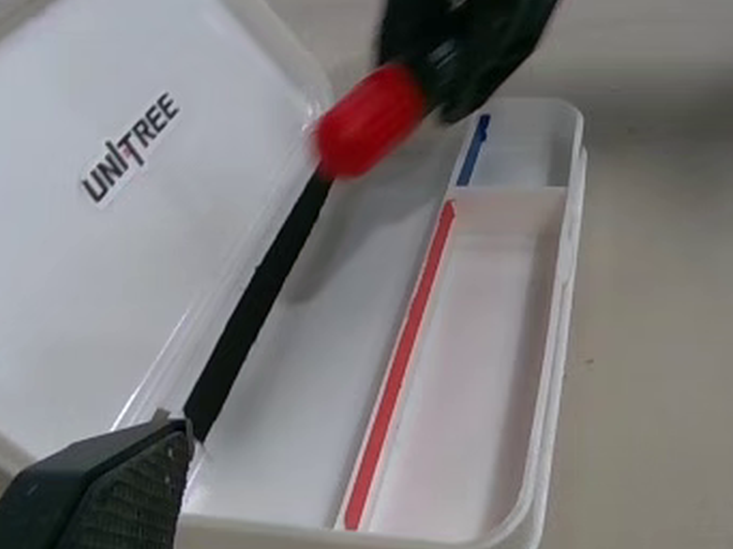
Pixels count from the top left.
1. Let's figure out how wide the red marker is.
The red marker: about 0.8 inches.
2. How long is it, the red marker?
1.4 inches.
